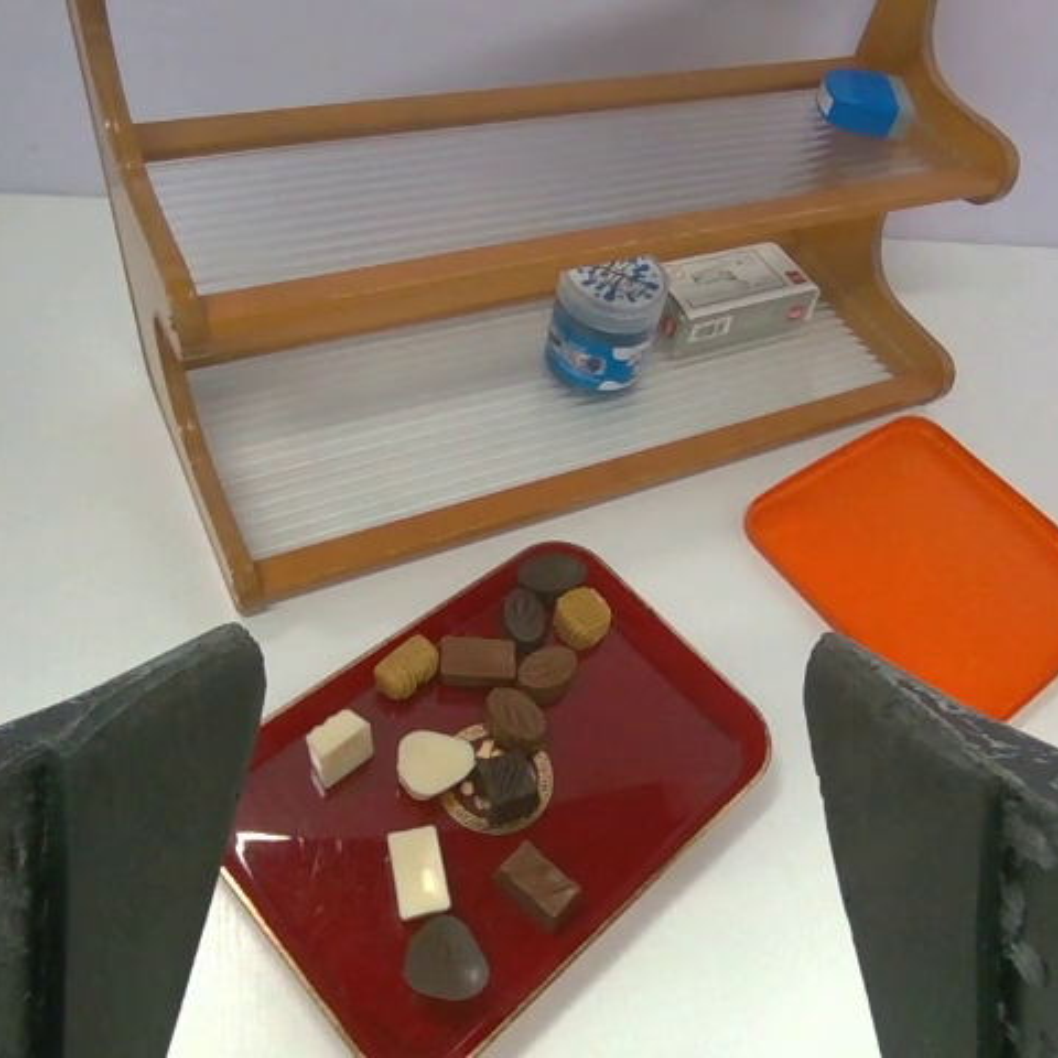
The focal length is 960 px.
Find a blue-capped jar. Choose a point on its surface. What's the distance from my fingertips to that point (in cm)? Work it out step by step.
Where the fingertips would meet: at (528, 646), depth ≈ 14.9 cm
Blue-capped jar: at (607, 314), depth ≈ 54.8 cm
Ahead = object depth − fingertip depth = 54.8 − 14.9 = 39.9 cm
Right of the fingertips ≈ 2.9 cm
Down from the fingertips ≈ -14.4 cm
Straight-line distance = √(ahead² + right² + down²) = √(39.9² + 2.9² + (-14.4)²) = 42.5 cm
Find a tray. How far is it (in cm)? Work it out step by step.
Pixel: (657, 750)
Edges: (292, 966), (653, 613)
Size in the image = √((653 − 292)² + (966 − 613)²) = 505 px
Physical size ≈ 23.9 cm
Distance from the camera = focal length × physical size ÷ size in the image = 960 × 23.9 ÷ 505 = 45.4 cm
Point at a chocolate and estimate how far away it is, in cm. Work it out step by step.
Pixel: (527, 876)
Edges: (508, 860), (567, 913)
Size in the image = √((567 − 508)² + (913 − 860)²) = 79 px
Physical size ≈ 3.3 cm
Distance from the camera = focal length × physical size ÷ size in the image = 960 × 3.3 ÷ 79 = 40.1 cm
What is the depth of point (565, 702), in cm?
47.6
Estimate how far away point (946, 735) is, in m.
0.099
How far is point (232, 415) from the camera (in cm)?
54.9
